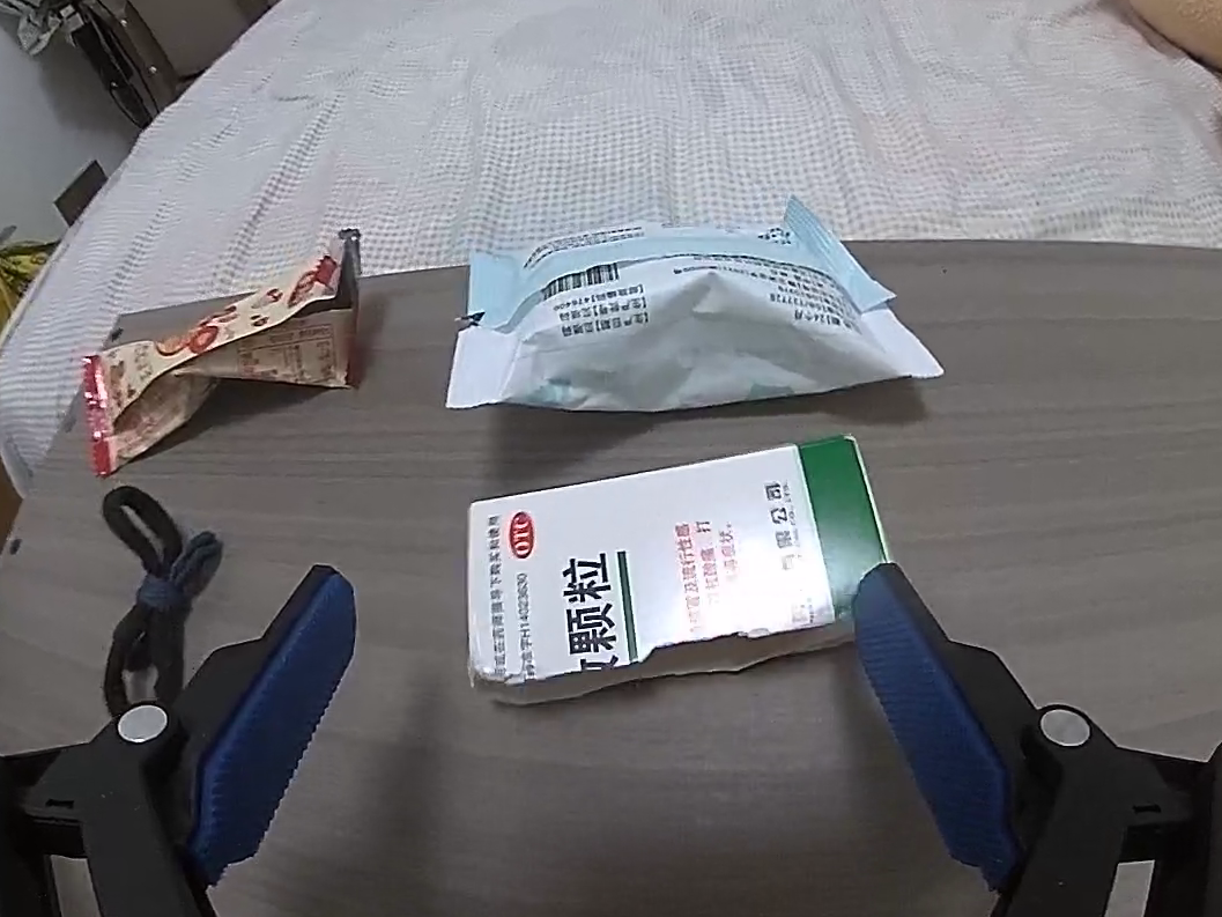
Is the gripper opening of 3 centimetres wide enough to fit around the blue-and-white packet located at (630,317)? no
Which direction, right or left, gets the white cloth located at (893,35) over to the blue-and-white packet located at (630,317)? left
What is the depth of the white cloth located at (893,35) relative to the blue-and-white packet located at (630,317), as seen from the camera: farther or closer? farther
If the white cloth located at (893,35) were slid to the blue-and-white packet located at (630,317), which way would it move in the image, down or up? down
